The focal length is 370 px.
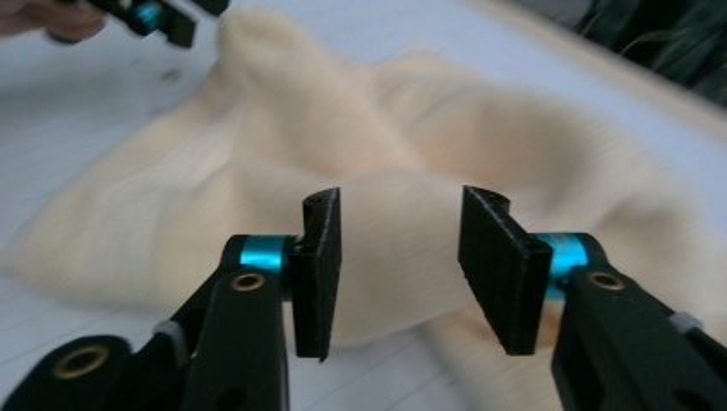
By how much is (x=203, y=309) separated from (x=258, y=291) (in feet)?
0.038

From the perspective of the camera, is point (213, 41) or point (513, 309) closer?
point (513, 309)

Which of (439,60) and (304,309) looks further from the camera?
(439,60)

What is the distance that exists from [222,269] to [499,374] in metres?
0.154

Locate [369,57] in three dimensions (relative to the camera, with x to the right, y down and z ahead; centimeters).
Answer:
(0.6, -14.5, 36.4)

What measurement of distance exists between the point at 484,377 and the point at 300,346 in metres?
0.133

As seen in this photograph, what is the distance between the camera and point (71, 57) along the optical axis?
376 mm

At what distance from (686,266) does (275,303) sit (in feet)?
0.804

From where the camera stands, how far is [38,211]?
24.9cm

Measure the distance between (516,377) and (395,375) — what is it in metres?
0.057

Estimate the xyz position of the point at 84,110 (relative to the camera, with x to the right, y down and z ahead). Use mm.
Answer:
(-240, -82, 319)

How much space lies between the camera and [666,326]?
2.20 inches

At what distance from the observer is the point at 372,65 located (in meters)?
0.352

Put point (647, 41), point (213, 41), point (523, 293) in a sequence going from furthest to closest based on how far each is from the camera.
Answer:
point (647, 41), point (213, 41), point (523, 293)

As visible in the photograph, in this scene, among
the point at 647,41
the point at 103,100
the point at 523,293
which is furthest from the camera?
the point at 647,41

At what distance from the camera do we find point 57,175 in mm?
270

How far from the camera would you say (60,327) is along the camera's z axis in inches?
7.80

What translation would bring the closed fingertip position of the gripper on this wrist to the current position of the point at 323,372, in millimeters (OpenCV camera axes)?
(-28, 75, 69)

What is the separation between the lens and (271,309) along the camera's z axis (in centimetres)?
6.0

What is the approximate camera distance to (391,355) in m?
0.185

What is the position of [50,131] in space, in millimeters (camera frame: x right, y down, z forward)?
(-256, -61, 303)

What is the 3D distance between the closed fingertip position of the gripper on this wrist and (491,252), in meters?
0.033

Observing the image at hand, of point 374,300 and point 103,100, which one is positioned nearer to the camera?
point 374,300

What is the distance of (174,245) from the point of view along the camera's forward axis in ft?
0.615

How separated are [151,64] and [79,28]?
0.312ft

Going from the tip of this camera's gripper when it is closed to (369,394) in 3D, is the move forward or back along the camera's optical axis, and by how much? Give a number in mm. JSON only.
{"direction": "forward", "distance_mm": 61}

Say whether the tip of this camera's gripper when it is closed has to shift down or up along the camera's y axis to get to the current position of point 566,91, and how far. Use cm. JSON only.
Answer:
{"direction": "up", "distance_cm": 10.6}
